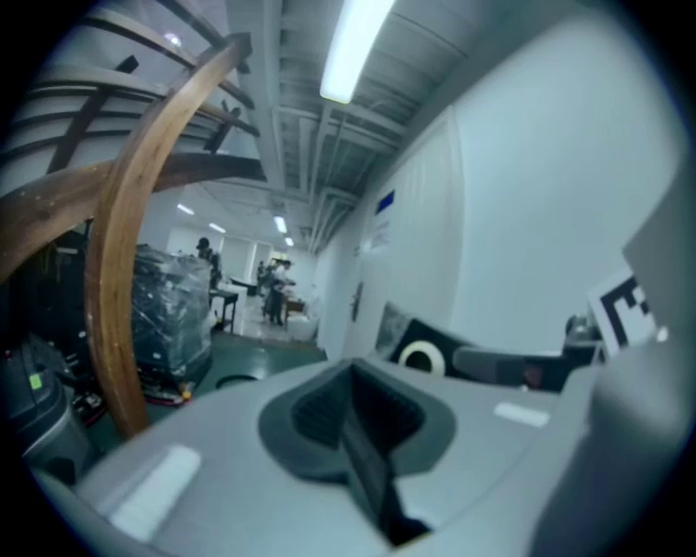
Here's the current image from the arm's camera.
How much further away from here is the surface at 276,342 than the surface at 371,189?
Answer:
approx. 3.1 feet
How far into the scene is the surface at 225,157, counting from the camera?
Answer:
approx. 3.0 feet
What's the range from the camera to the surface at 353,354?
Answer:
approx. 4.0 feet
